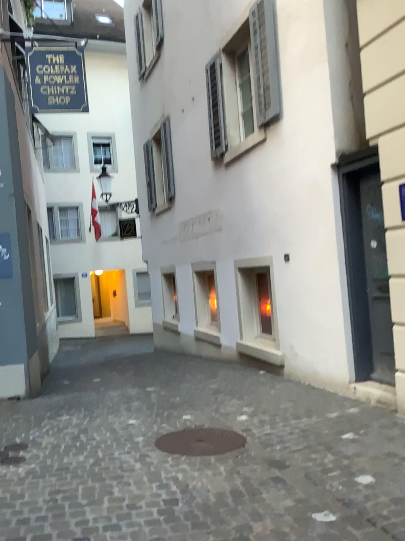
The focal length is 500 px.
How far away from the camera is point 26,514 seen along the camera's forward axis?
2.63m

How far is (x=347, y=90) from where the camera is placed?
443 centimetres

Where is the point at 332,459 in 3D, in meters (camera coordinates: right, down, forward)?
(0.83, 1.21, 3.24)

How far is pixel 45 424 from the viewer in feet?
14.2

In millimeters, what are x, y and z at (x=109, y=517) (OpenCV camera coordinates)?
(-478, 1267, 2594)

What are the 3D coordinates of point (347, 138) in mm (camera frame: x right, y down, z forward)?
(1301, -1183, 4540)

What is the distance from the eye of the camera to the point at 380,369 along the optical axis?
4619mm

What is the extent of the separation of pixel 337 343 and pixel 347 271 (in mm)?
694

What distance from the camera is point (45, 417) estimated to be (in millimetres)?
4590

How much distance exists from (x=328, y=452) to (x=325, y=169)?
265cm

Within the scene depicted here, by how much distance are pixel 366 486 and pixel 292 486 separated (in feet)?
1.33

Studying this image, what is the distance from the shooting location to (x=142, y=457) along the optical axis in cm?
345

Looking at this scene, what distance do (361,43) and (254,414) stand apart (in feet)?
10.8

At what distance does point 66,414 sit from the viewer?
4.66 meters

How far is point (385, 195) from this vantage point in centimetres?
403

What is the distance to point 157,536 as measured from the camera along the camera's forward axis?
241 cm

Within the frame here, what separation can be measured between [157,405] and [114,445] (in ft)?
4.20
